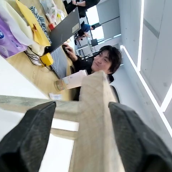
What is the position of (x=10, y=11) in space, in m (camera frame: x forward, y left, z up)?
(0.308, 0.215, 0.210)

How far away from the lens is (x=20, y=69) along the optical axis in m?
0.360

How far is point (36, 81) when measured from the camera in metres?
0.429

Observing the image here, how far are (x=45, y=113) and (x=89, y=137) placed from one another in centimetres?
3.9

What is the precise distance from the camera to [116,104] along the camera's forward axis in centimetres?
8.7

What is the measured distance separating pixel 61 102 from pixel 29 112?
0.188 ft

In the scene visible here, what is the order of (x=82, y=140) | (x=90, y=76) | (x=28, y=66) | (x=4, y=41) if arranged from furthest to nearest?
(x=28, y=66) > (x=4, y=41) > (x=90, y=76) > (x=82, y=140)

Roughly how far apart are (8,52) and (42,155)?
1.105ft

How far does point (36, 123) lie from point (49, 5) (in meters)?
0.889

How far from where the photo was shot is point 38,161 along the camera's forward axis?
62mm

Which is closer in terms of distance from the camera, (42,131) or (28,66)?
(42,131)

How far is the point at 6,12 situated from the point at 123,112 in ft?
1.261

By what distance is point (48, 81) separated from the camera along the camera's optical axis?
525mm

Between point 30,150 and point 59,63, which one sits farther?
point 59,63

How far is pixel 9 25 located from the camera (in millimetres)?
299

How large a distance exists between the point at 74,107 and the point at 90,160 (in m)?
0.054

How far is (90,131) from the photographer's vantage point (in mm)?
87

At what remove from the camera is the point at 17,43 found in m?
0.321

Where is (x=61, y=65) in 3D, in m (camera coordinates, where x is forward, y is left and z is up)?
(0.749, 0.167, 0.141)

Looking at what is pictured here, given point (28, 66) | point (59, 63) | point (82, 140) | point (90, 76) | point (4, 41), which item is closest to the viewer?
point (82, 140)

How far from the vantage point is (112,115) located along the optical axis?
0.281 ft

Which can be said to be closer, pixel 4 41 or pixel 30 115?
pixel 30 115

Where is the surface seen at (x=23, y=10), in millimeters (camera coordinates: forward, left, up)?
(375, 215, 256)
